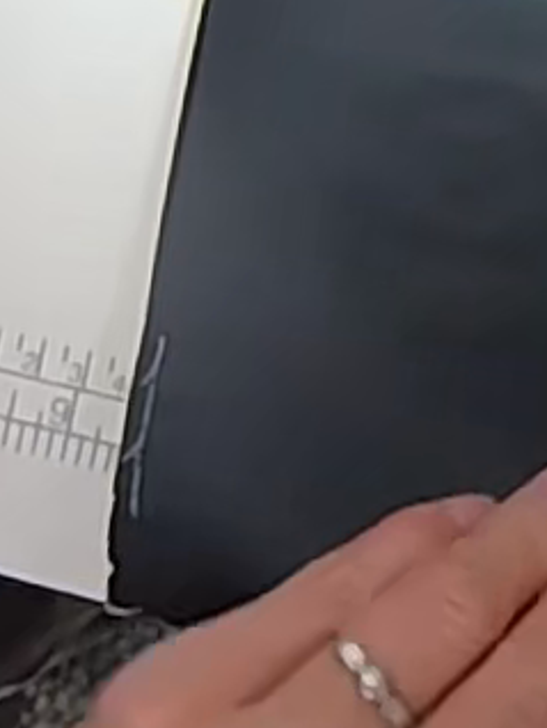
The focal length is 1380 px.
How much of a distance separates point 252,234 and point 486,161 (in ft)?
0.150

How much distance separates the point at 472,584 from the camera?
0.216 m

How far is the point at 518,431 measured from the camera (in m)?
0.258

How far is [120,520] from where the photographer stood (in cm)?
26.0

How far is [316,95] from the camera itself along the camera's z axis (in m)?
0.254

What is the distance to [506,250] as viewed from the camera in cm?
25.5

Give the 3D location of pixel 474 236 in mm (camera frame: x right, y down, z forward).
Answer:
(38, -24, 256)

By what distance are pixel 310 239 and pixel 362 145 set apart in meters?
0.020

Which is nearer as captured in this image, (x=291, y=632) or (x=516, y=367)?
(x=291, y=632)

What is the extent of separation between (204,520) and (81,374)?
0.142 ft

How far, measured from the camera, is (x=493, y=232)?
10.05 inches

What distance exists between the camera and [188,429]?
258mm

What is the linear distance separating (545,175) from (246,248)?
0.189ft

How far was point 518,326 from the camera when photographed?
10.12 inches

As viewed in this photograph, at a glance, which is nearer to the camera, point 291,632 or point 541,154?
point 291,632

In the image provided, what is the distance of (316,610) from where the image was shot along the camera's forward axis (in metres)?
0.225

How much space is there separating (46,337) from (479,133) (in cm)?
9.6

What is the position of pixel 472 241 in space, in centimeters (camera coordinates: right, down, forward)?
(3.7, -2.3, 25.6)

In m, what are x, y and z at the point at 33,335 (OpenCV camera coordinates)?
(-0.048, -0.006, 0.285)
